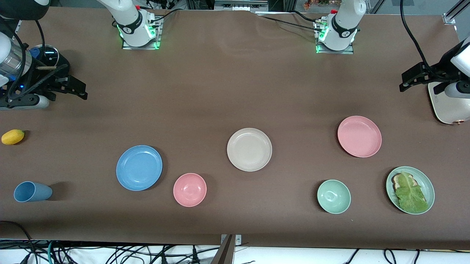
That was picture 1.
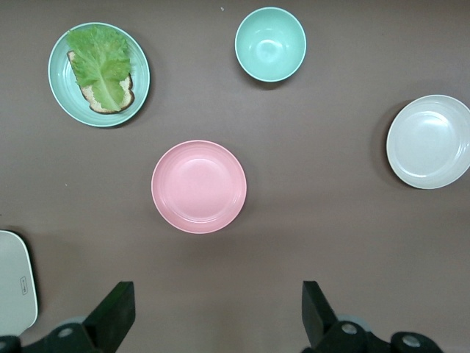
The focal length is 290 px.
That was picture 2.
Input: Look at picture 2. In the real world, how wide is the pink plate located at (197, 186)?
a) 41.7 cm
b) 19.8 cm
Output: b) 19.8 cm
